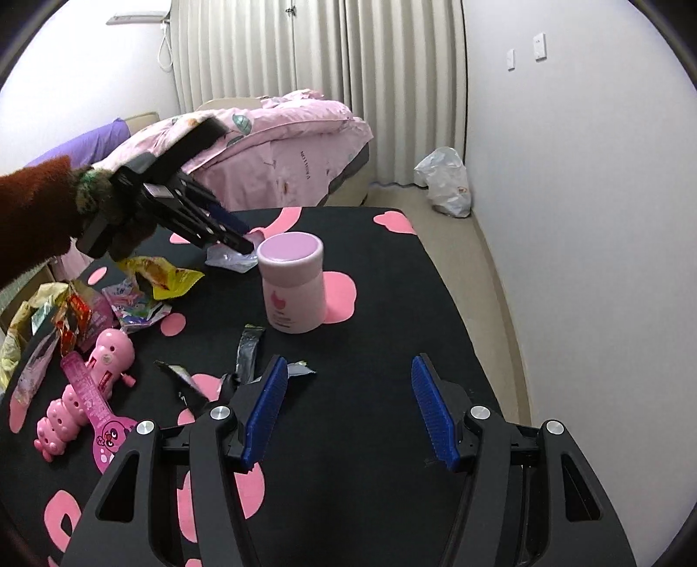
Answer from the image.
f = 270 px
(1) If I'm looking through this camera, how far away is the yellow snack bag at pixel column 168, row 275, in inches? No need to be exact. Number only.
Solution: 10
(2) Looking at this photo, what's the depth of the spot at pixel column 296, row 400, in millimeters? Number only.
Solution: 168
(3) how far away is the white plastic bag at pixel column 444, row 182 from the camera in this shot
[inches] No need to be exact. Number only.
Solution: 59
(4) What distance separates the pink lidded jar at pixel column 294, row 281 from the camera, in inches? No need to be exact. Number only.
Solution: 7
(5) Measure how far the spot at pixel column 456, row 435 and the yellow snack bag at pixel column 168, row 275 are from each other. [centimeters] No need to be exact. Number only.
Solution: 29
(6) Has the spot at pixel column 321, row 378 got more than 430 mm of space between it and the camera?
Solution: no
